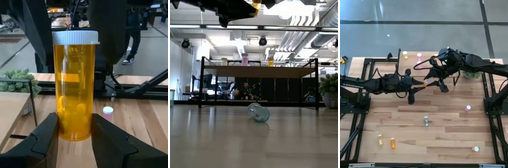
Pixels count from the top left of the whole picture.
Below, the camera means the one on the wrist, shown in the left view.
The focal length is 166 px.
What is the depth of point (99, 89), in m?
0.588
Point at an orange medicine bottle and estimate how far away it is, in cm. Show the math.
Pixel: (74, 91)
Endpoints: (75, 30), (81, 139)
Span in the image = sqrt((81 - 75)^2 + (139 - 30)^2) = 109 px
Actual span: about 6.1 cm
Depth = focal length * actual span / span in the image = 166 * 6.1 / 109 = 9.3 cm
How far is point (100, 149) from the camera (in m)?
0.085
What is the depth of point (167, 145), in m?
0.405
